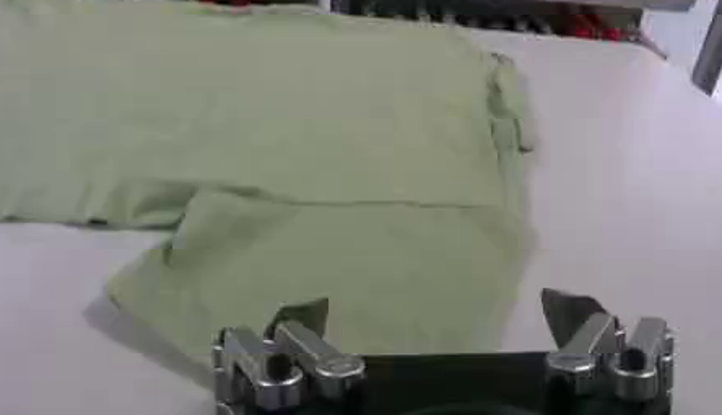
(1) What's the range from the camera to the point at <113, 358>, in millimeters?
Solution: 235mm
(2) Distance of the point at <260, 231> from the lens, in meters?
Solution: 0.304m
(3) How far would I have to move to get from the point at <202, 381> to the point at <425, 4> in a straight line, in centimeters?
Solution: 149.9cm
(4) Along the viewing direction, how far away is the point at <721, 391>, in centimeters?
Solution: 22.1cm
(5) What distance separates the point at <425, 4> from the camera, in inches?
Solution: 60.9in
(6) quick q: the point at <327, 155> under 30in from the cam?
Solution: yes
